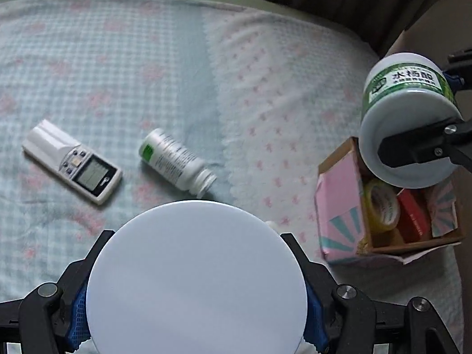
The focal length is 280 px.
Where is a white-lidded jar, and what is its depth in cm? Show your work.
Position in the image: (159, 149)
Edge pixels: (144, 139), (208, 187)
Size in pixels = √((208 - 144)² + (187 - 139)²) = 80 px
Real size ≈ 10.5 cm
Distance from the camera = focal length × real size / size in pixels = 280 × 10.5 / 80 = 36.8 cm
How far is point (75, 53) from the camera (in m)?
0.452
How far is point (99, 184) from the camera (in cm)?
34.5
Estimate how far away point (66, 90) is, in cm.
41.2
